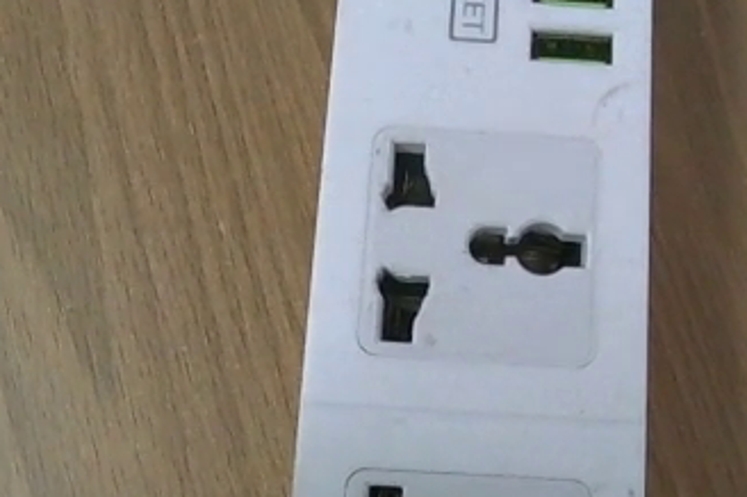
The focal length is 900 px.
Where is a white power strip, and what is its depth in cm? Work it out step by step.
Location: (479, 308)
Opposite edges: (310, 292), (645, 299)
Size in the image = √((645 - 310)² + (299 - 292)²) = 335 px
Real size ≈ 4.8 cm
Distance = focal length · real size / size in the image = 900 · 4.8 / 335 = 12.9 cm
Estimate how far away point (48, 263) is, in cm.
15.7
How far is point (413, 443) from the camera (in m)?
0.12
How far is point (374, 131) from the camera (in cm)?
13.2
